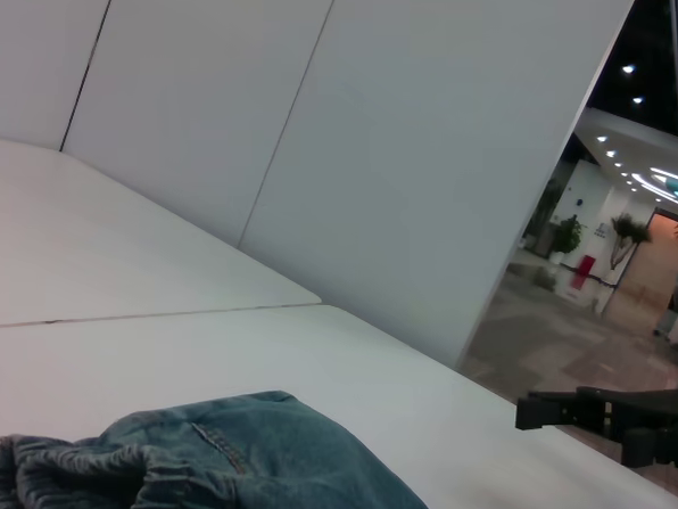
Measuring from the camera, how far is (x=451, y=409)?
731mm

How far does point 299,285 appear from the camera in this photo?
1005 millimetres

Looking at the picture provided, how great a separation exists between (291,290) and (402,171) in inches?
8.72

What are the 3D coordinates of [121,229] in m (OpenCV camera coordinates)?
(-0.277, -0.032, 0.883)

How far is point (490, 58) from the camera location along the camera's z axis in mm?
902

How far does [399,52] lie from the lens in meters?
0.951

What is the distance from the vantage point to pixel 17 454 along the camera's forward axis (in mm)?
339

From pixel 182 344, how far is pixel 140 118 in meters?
0.628

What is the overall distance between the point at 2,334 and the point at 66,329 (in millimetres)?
55

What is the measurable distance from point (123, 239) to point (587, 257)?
5.282 metres

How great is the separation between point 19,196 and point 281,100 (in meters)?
0.385

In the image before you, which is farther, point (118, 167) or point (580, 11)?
point (118, 167)

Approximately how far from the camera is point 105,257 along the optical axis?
0.751m

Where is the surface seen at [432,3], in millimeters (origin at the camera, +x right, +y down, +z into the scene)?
(125, -333, 933)

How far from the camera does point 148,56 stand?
3.668 feet

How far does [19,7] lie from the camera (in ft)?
3.277

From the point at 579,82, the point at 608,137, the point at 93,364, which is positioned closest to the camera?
the point at 93,364

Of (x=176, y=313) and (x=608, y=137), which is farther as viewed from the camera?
(x=608, y=137)

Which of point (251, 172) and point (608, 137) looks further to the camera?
point (608, 137)

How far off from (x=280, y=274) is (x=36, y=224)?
344 millimetres

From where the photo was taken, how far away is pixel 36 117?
1.112m

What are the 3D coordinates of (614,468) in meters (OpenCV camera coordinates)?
(0.299, 0.233, 0.763)

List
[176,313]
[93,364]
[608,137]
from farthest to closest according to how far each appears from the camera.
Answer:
[608,137] > [176,313] > [93,364]
